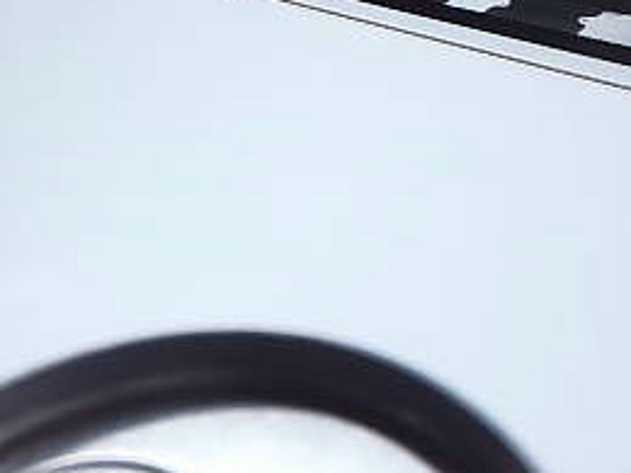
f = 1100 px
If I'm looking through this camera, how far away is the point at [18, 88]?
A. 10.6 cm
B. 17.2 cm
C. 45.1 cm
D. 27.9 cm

C

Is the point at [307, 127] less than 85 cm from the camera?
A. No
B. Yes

B

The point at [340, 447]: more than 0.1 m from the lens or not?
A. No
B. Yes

B

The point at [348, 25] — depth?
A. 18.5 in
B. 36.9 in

A

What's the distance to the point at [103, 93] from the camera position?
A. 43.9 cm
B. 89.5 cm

A

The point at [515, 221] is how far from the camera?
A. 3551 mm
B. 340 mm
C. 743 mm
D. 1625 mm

B

